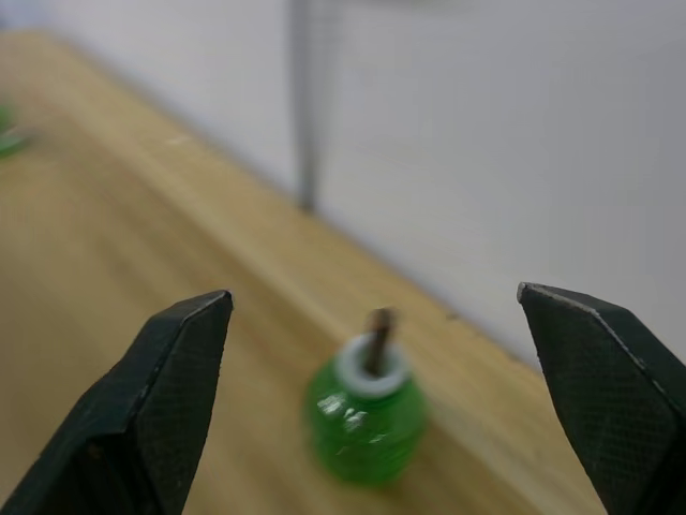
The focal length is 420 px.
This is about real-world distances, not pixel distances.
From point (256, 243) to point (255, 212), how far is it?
3.2 cm

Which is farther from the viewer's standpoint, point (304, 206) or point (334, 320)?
point (304, 206)

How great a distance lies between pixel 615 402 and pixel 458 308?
183mm

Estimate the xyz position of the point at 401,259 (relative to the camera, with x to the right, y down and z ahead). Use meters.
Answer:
(0.040, 0.001, 0.284)

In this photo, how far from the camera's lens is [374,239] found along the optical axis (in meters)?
0.295

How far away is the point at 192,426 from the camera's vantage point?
0.247ft

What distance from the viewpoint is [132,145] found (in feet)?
1.155

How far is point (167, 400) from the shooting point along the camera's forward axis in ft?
0.217

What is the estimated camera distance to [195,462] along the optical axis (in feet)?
0.257

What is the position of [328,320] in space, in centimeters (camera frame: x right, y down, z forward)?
(-0.8, 3.5, 23.4)

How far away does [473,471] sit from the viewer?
179mm

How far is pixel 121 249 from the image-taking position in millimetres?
261

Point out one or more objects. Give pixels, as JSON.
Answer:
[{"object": "wick", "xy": [378, 342]}]

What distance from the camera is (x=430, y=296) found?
10.07 inches

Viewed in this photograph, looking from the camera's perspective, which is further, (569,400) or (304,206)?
(304,206)

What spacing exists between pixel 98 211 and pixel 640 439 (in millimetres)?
314

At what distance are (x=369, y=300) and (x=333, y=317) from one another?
0.025m

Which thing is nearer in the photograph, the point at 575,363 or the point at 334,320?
the point at 575,363
